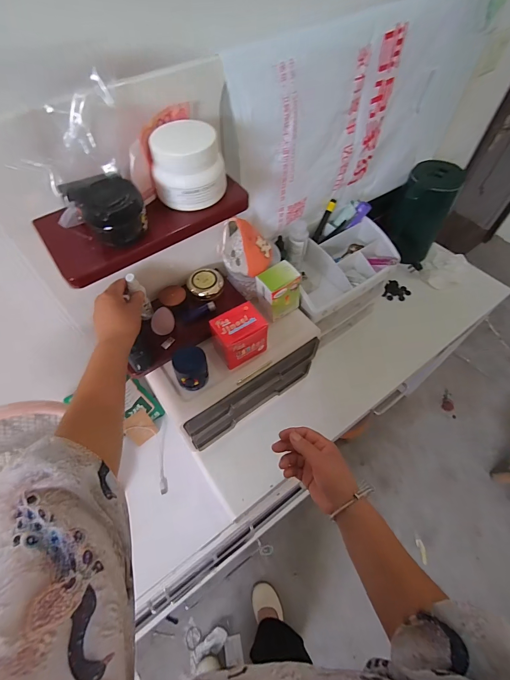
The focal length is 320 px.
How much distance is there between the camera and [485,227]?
1.934 metres

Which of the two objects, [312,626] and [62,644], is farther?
[312,626]

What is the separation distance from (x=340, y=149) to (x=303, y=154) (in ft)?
0.355

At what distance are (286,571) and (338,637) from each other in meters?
0.229

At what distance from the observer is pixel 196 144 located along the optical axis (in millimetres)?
360

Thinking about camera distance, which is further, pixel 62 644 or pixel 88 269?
pixel 88 269

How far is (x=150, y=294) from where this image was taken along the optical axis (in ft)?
1.989

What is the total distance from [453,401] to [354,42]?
4.757 feet

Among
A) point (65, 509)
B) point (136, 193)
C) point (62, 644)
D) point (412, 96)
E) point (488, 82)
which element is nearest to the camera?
point (62, 644)

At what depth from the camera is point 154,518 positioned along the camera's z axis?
0.788 meters

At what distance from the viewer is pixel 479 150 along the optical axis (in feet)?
3.755

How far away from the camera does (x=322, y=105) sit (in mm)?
520

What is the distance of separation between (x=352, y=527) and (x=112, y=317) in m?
0.429

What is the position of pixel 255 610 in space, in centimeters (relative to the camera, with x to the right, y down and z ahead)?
(-0.3, 91.5, 111.2)

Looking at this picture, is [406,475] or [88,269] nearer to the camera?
[88,269]

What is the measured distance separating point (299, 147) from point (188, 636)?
1.445 meters

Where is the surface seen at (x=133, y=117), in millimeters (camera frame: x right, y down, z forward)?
(-154, -283, 394)

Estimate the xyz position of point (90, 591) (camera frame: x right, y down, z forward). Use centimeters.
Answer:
(-11.6, 17.5, 22.4)

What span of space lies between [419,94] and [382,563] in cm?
87.1

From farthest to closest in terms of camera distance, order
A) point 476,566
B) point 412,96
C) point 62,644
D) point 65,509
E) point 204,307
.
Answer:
point 476,566 > point 412,96 > point 204,307 > point 65,509 > point 62,644

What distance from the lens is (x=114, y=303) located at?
1.547 ft

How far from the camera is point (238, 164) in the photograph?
51.1cm

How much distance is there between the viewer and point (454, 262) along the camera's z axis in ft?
3.218
